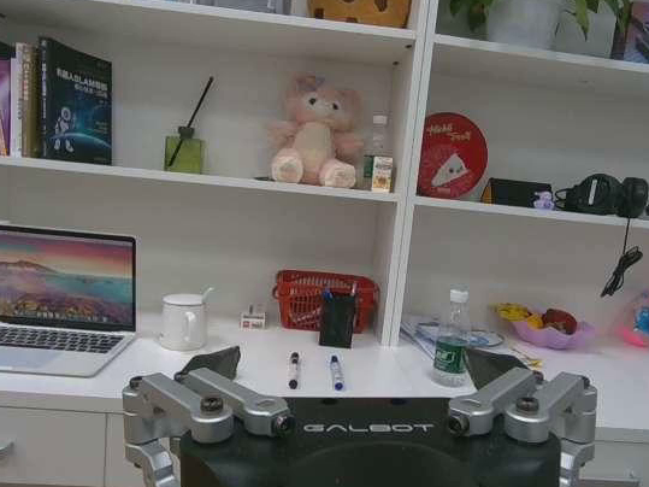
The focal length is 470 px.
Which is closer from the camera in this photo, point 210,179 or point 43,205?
point 210,179

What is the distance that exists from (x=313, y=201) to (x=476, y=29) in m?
0.602

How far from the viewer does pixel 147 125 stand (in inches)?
47.73

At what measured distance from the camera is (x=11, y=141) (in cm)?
103.3

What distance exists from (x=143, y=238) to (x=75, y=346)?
43.0 cm

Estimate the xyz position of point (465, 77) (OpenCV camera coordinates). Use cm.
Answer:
(37.3, -43.8, 124.0)

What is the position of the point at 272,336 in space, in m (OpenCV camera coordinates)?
(-0.116, 0.211, 1.062)

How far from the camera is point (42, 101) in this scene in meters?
1.014

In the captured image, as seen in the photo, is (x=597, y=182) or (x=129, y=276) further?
(x=597, y=182)

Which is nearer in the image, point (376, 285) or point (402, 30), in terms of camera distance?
point (402, 30)

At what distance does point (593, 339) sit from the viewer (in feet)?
4.263

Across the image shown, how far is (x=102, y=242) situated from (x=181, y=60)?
545 mm

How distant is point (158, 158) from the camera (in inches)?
48.21

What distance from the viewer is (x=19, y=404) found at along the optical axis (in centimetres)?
70.0

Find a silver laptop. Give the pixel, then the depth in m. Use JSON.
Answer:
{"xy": [45, 297], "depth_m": 0.939}

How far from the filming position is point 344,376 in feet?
2.870

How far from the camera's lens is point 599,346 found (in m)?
1.236

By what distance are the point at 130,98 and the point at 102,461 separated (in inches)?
34.16
